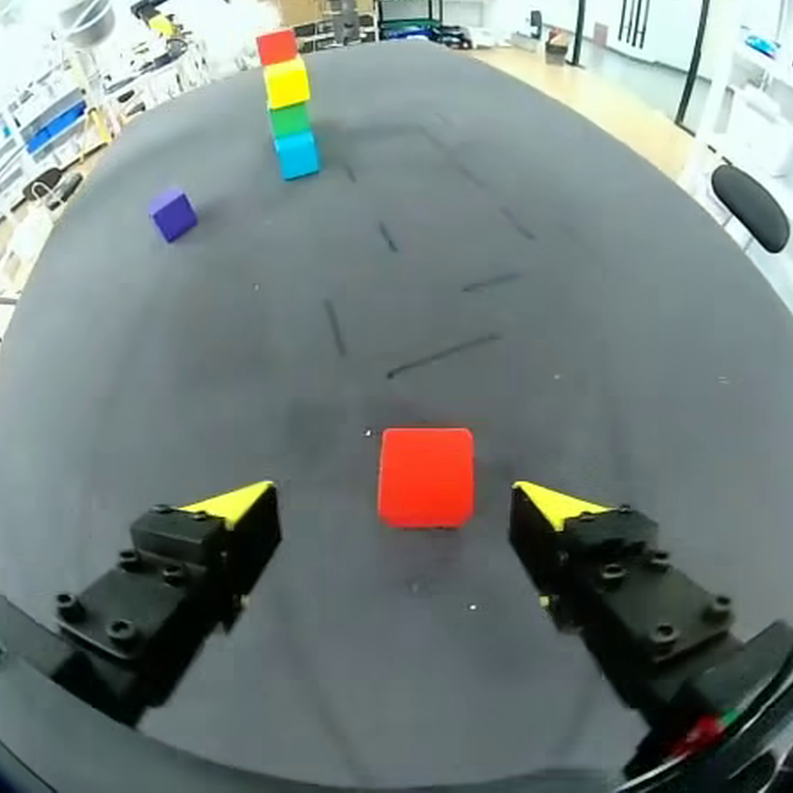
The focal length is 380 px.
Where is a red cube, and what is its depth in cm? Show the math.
Pixel: (425, 487)
Endpoints: (379, 477), (473, 477)
Size in the image = 473 - 379 = 94 px
Actual size ≈ 3.0 cm
Depth = focal length * actual size / size in the image = 380 * 3.0 / 94 = 12.1 cm
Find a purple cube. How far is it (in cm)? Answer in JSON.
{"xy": [174, 216], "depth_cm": 22.8}
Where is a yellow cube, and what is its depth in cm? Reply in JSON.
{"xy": [287, 84], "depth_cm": 21.2}
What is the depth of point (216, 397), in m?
0.17
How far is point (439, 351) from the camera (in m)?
0.17
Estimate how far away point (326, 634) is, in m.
0.11
